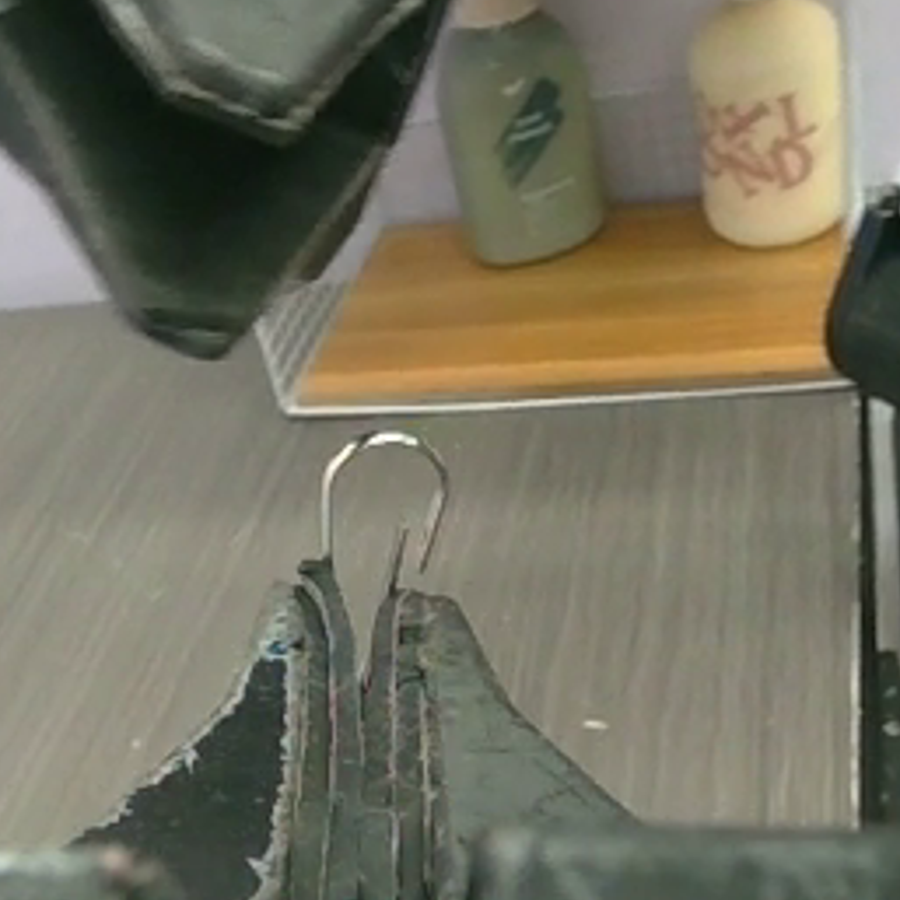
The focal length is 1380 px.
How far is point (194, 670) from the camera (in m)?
0.61
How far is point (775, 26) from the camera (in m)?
0.70
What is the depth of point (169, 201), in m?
0.18
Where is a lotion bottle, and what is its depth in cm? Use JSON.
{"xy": [768, 47], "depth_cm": 69.7}
